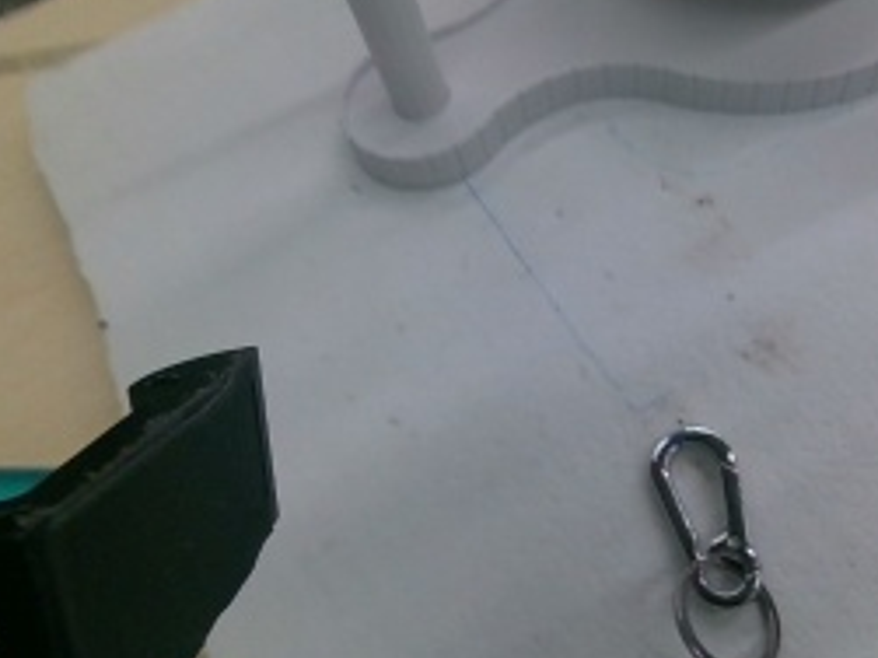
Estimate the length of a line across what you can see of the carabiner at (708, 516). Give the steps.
True span ~ 1.8 cm
Edge pixels: (673, 524), (738, 510)
Span in the image = sqrt((738 - 673)**2 + (524 - 510)**2) = 66 px
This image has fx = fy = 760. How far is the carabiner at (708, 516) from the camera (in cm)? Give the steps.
Distance from the camera = focal length * true span / span in the image = 760 * 1.8 / 66 = 20.7 cm
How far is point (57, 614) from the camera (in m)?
0.058
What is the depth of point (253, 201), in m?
0.269
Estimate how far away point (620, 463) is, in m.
0.214
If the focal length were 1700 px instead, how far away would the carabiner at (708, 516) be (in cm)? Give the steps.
Distance from the camera = focal length * true span / span in the image = 1700 * 1.8 / 66 = 46.4 cm
